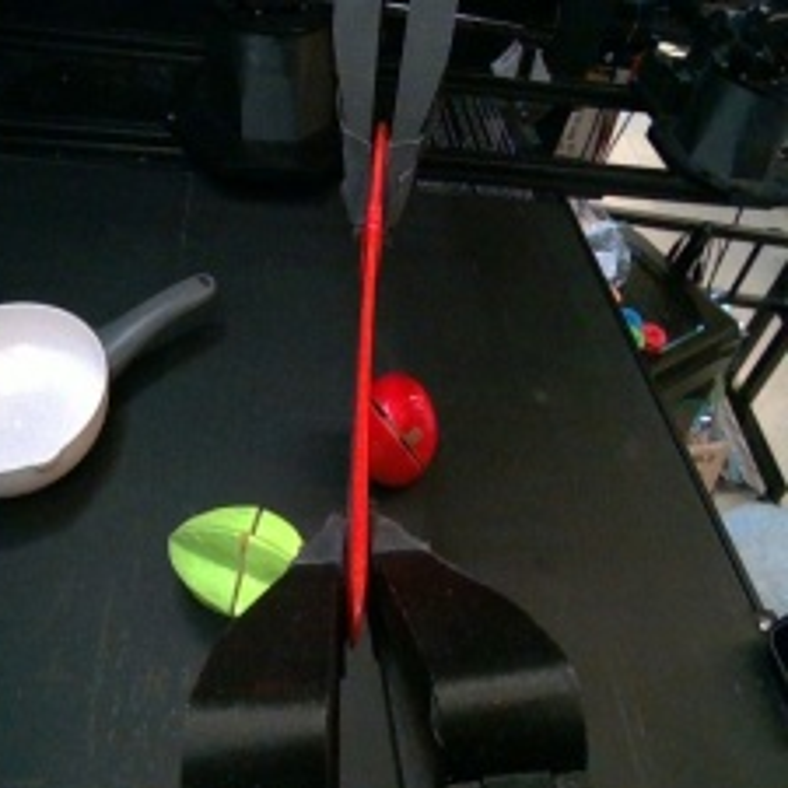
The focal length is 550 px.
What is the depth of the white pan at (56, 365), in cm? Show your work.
True size ≈ 9.9 cm
Opposite edges: (48, 307), (71, 466)
Size in pixels = √((71 − 48)² + (466 − 307)²) = 161 px
Depth = focal length × true size ÷ size in pixels = 550 × 9.9 ÷ 161 = 33.8 cm
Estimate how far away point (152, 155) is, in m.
0.526
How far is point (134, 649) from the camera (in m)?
0.290
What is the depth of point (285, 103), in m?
0.516
